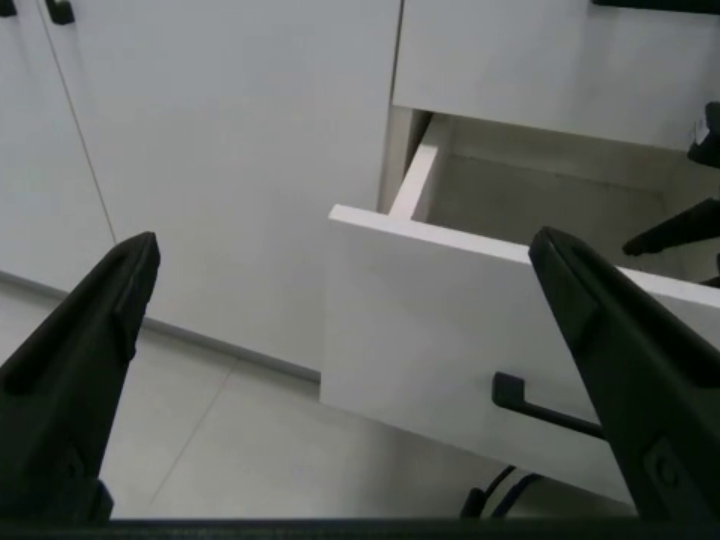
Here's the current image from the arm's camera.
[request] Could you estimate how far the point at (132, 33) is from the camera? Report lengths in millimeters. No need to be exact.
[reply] 470
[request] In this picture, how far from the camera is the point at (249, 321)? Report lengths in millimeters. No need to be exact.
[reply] 681
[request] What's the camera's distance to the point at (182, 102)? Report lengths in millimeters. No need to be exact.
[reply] 503
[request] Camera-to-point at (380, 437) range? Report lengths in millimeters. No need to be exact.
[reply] 717
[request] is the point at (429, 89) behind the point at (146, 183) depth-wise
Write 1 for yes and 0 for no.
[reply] 0
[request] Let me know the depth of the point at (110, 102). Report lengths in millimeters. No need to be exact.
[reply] 526
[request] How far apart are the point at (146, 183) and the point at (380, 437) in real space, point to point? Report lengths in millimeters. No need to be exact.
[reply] 480
